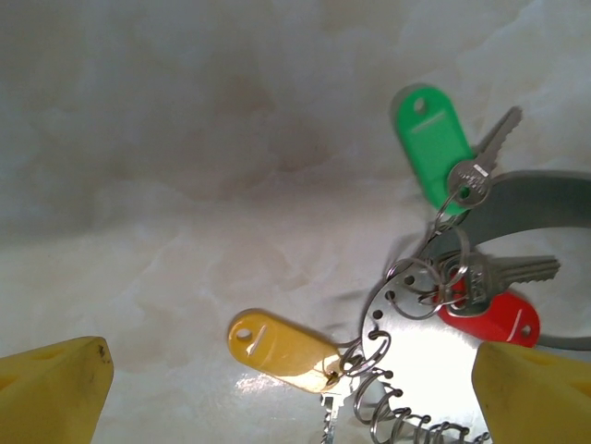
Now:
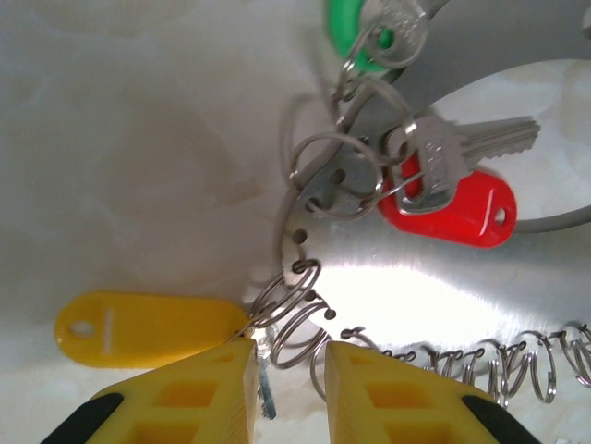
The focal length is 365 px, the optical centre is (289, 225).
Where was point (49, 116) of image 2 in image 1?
[184, 245]
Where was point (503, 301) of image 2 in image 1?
hidden
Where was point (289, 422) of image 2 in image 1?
out of view
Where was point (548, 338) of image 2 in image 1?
hidden
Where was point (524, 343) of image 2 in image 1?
hidden
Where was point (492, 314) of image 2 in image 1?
hidden
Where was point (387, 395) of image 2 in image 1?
on the gripper
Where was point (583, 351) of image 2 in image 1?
out of view
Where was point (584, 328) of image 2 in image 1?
out of view
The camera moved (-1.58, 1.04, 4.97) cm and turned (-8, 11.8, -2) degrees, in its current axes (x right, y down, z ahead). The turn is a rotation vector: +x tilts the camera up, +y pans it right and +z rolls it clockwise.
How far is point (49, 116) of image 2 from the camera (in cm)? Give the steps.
In image 1: (184, 245)
Lens distortion: small
Corrected for the turn = (184, 245) rotated by (8, -11.8, 2) degrees = (96, 188)
Shift in y = 188 − 116 = 72 px
Pixels from centre = 188 − 225 = -37 px
Depth = (focal length × move down − pixels from centre × move ahead) / shift = (365 × 1.04 − (-37) × 4.97) / 72 = (379.6 − (-183.89)) / 72 = 563.49 / 72 = 7.8 cm
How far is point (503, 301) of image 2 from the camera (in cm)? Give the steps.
In image 1: hidden, so can't triangulate
Depth by eye ≈ 12.9 cm
